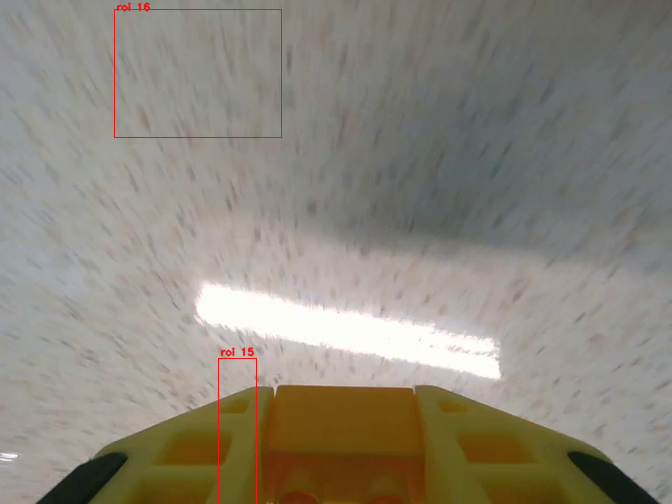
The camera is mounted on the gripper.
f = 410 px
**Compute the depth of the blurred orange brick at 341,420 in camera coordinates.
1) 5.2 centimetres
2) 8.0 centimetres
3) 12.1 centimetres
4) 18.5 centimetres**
2) 8.0 centimetres

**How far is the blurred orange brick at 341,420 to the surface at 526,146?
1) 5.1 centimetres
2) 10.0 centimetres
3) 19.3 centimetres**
2) 10.0 centimetres

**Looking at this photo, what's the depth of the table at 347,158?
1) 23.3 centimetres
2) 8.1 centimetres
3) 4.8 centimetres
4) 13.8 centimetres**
4) 13.8 centimetres

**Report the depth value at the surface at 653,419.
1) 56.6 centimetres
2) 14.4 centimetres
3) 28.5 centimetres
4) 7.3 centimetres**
2) 14.4 centimetres

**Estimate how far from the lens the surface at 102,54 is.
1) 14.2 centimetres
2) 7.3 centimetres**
1) 14.2 centimetres

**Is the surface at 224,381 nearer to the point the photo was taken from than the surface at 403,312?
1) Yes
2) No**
2) No

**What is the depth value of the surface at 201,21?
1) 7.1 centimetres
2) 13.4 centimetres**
2) 13.4 centimetres

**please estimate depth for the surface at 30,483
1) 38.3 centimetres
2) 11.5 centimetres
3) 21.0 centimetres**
3) 21.0 centimetres

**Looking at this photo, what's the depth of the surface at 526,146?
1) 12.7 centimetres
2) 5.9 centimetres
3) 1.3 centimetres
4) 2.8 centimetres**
1) 12.7 centimetres

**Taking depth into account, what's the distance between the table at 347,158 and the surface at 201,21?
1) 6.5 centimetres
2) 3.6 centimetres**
1) 6.5 centimetres

